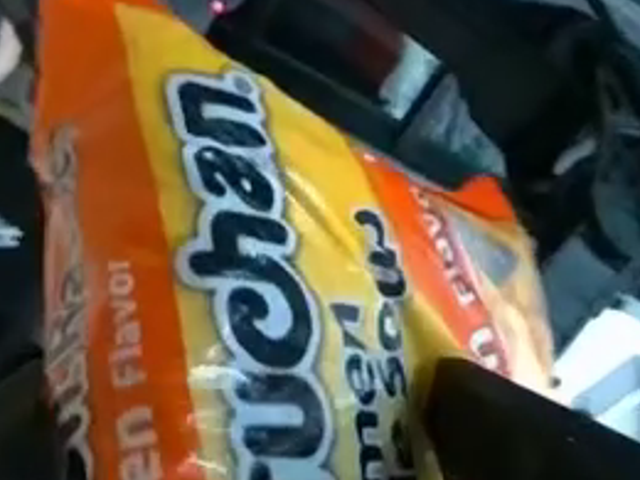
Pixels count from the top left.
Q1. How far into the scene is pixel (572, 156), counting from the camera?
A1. 0.47m

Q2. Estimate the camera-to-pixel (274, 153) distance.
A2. 0.11m

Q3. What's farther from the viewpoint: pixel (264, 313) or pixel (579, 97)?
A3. Pixel (579, 97)

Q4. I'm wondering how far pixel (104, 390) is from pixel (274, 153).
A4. 0.04m

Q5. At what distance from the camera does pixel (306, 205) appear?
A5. 0.11m

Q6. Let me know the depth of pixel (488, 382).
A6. 0.10m

